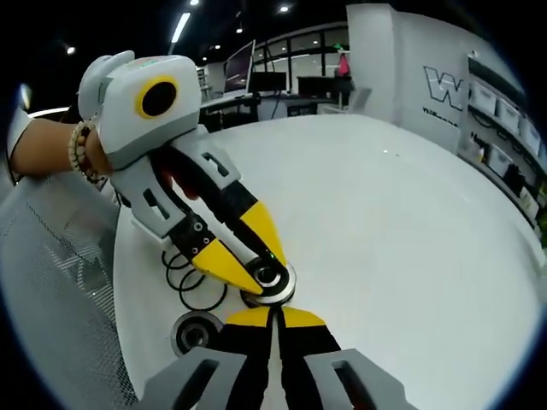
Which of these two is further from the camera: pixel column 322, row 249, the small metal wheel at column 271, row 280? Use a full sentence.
Between pixel column 322, row 249 and the small metal wheel at column 271, row 280, the more distant from the lens is pixel column 322, row 249.
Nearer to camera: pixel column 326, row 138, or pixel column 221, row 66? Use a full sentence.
From the camera's viewpoint, the closer of pixel column 326, row 138 and pixel column 221, row 66 is pixel column 326, row 138.
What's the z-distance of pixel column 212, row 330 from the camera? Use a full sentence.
The photo places pixel column 212, row 330 at a depth of 9.5 cm.
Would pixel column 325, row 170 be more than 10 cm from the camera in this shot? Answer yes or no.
Yes.
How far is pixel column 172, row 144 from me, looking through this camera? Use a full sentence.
Looking through the camera, pixel column 172, row 144 is about 10.8 cm away.
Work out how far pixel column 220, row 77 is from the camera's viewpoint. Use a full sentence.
In this image, the depth of pixel column 220, row 77 is roughly 362.9 cm.
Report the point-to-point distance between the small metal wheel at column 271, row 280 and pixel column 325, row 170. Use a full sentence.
As the crow flies, the small metal wheel at column 271, row 280 to pixel column 325, row 170 is 22.2 cm.
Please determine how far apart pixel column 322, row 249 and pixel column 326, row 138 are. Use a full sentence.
Measured point to point, pixel column 322, row 249 and pixel column 326, row 138 are 35.8 cm apart.
